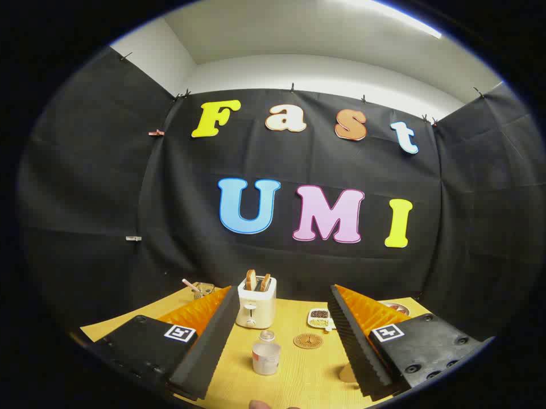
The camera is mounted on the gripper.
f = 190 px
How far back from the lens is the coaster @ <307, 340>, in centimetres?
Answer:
39.6
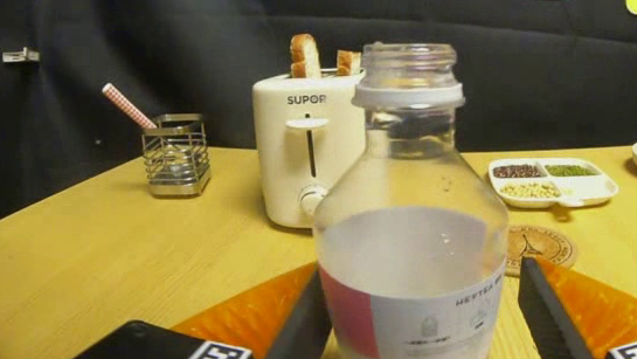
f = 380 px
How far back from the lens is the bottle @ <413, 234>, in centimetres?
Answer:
10.3
